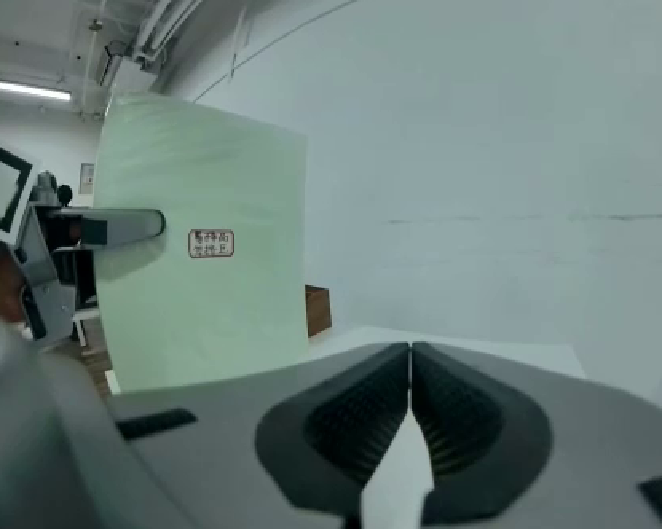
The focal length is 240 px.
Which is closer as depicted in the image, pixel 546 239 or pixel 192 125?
pixel 192 125

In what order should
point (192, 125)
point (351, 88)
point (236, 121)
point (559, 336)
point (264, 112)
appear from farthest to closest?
point (264, 112)
point (351, 88)
point (559, 336)
point (236, 121)
point (192, 125)

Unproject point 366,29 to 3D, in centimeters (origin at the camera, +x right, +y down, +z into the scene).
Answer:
(7.9, -101.2, 75.6)

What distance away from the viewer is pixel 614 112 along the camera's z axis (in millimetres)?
288

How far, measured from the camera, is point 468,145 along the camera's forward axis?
0.611 meters

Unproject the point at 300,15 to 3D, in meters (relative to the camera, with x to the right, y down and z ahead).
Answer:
(-0.289, -1.382, 0.986)

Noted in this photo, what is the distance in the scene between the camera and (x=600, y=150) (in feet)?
1.157

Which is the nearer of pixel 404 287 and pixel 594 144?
pixel 594 144

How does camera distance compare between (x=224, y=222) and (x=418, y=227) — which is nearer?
(x=224, y=222)

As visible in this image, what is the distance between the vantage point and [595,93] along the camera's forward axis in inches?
12.21

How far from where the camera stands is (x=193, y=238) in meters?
0.267

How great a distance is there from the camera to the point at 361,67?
80.2cm

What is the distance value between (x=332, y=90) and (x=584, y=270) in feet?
3.899

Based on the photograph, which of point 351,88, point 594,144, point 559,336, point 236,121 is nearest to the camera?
point 236,121

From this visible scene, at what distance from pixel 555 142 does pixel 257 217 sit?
79.4cm

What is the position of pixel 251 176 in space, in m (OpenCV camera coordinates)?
(-0.102, -0.105, 0.291)

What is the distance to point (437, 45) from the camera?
0.591 m

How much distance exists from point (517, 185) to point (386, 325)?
0.687 meters

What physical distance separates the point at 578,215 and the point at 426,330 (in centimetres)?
63.4

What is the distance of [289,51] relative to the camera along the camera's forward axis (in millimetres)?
1055

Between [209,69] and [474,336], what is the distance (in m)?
2.706

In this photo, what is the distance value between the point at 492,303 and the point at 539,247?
23.5 centimetres

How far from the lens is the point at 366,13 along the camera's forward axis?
742mm
